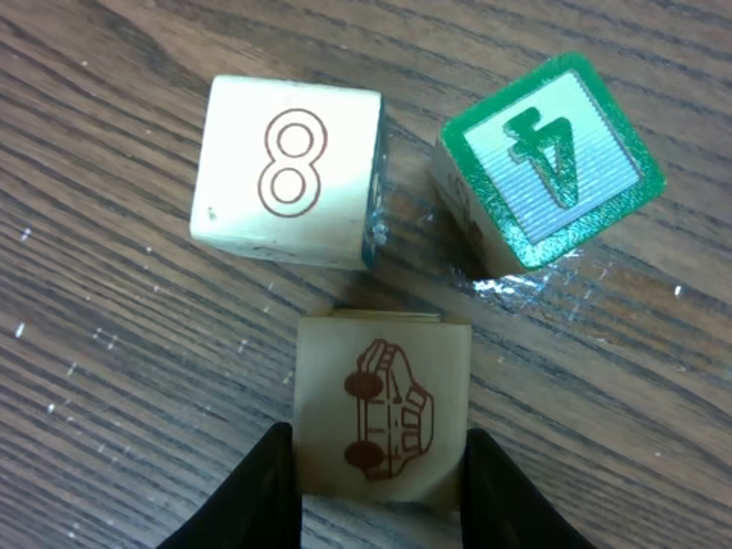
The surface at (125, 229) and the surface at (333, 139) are 63 mm apart.
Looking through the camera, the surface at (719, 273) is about 108 mm away.
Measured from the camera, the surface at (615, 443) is 108 mm away.
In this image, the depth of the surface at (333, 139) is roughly 85 mm.
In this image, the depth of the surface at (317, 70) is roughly 118 mm.
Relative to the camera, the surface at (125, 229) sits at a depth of 120 mm.
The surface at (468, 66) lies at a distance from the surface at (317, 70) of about 36 mm.
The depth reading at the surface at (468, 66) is 115 mm.
